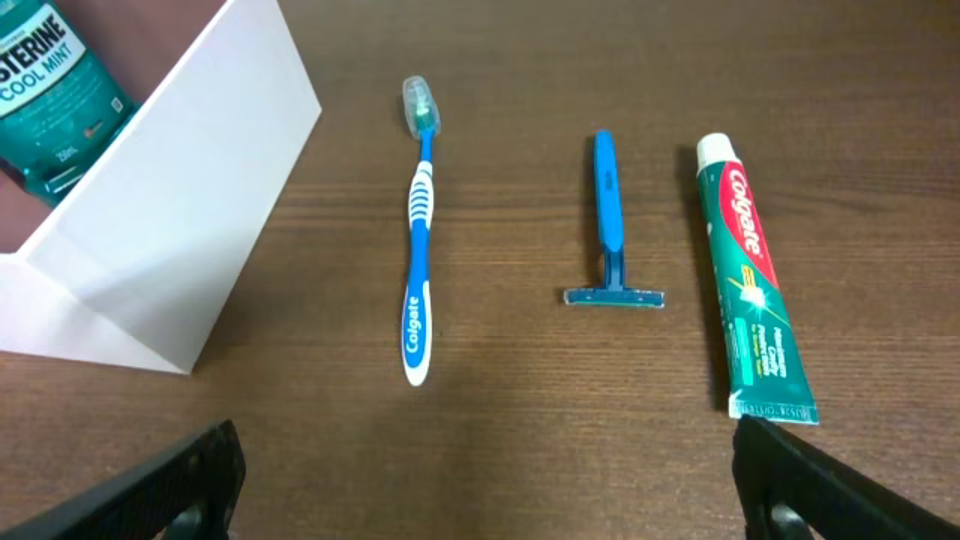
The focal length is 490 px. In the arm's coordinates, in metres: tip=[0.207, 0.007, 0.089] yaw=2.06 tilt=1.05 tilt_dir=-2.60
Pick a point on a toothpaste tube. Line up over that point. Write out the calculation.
Toothpaste tube: at (771, 395)
Where the gripper would land: (499, 524)
Gap right in the picture: about 0.105 m
Gap up in the picture: about 0.042 m
Picture right, in the arm's axes = (cos(yaw), sin(yaw)) = (cos(2.06), sin(2.06)) = (-0.470, 0.883)
Picture up, in the arm's axes = (-sin(yaw), cos(yaw)) = (-0.883, -0.470)
Move = gap right * picture right + gap up * picture up = 0.105 * (-0.470, 0.883) + 0.042 * (-0.883, -0.470) = (-0.086, 0.073) m
New position = tip + move = (0.207, 0.007) + (-0.086, 0.073) = (0.121, 0.080) m
Distance to move = sqrt((-0.086)^2 + 0.073^2) = 0.113 m
Lined up before the move (within 0.02 m)? 0.113 >= 0.02, so no
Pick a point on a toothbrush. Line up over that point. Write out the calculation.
Toothbrush: at (422, 111)
Where the gripper would land: (499, 524)
Gap right in the picture: about -0.041 m
Gap up in the picture: about 0.214 m
Picture right, in the arm's axes = (cos(yaw), sin(yaw)) = (cos(2.06), sin(2.06)) = (-0.470, 0.883)
Picture up, in the arm's axes = (-sin(yaw), cos(yaw)) = (-0.883, -0.470)
Move = gap right * picture right + gap up * picture up = -0.041 * (-0.470, 0.883) + 0.214 * (-0.883, -0.470) = (-0.170, -0.137) m
New position = tip + move = (0.207, 0.007) + (-0.170, -0.137) = (0.037, -0.130) m
Distance to move = sqrt((-0.170)^2 + (-0.137)^2) = 0.218 m
Lined up before the move (within 0.02 m)? 0.218 >= 0.02, so no
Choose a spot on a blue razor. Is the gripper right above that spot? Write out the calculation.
Blue razor: at (621, 297)
Where the gripper would land: (499, 524)
Gap right in the picture: about 0.056 m
Gap up in the picture: about 0.088 m
Picture right, in the arm's axes = (cos(yaw), sin(yaw)) = (cos(2.06), sin(2.06)) = (-0.470, 0.883)
Picture up, in the arm's axes = (-sin(yaw), cos(yaw)) = (-0.883, -0.470)
Move = gap right * picture right + gap up * picture up = 0.056 * (-0.470, 0.883) + 0.088 * (-0.883, -0.470) = (-0.104, 0.008) m
New position = tip + move = (0.207, 0.007) + (-0.104, 0.008) = (0.103, 0.015) m
Distance to move = sqrt((-0.104)^2 + 0.008^2) = 0.104 m
Lined up (within 0.02 m)? 0.104 >= 0.02, so no
